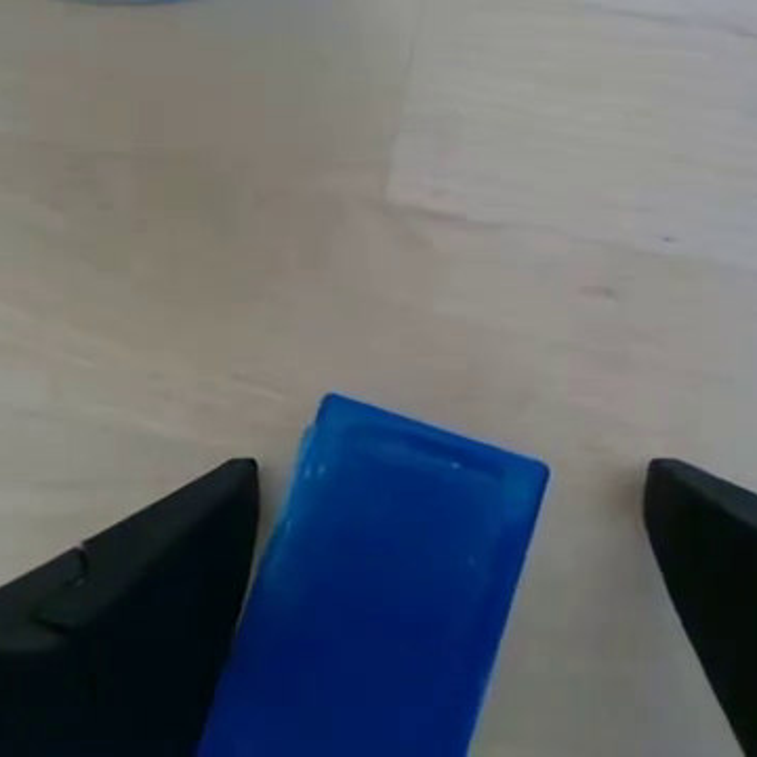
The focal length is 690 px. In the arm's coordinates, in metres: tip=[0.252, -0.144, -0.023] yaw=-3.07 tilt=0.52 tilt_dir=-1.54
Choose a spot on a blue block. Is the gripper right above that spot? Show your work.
Blue block: at (383, 579)
Where the gripper would land: (463, 490)
Gap right in the picture: about -0.012 m
Gap up in the picture: about -0.011 m
Picture right, in the arm's axes = (cos(yaw), sin(yaw)) = (cos(-3.07), sin(-3.07)) = (-0.997, -0.072)
Picture up, in the arm's axes = (-sin(yaw), cos(yaw)) = (0.072, -0.997)
Move = gap right * picture right + gap up * picture up = -0.012 * (-0.997, -0.072) + (-0.011) * (0.072, -0.997) = (0.011, 0.012) m
Goal = tip + move = (0.252, -0.144) + (0.011, 0.012) = (0.263, -0.132) m
Length of the move = sqrt(0.011^2 + 0.012^2) = 0.016 m
Lined up (within 0.02 m)? 0.016 < 0.02, so yes
